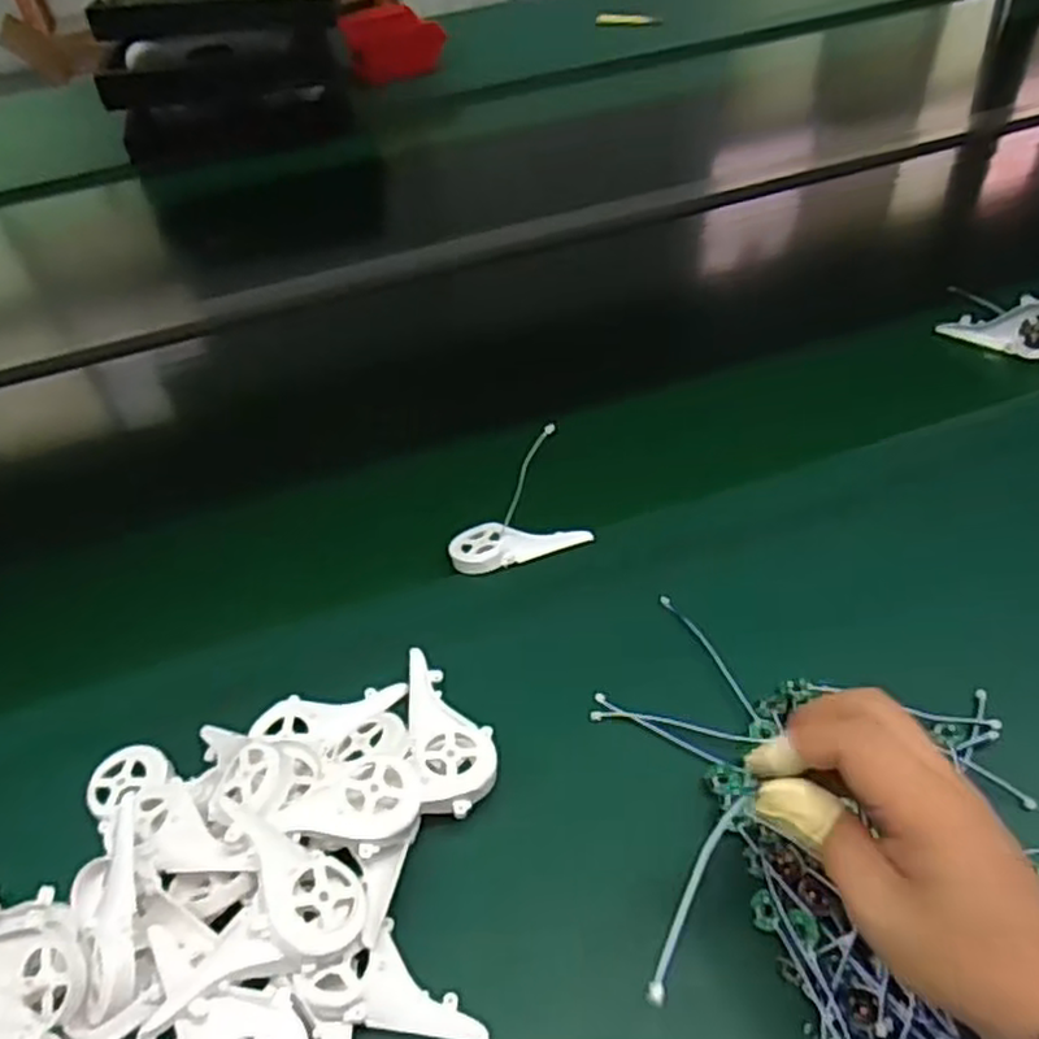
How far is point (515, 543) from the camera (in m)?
0.527
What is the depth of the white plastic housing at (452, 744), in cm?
46.3
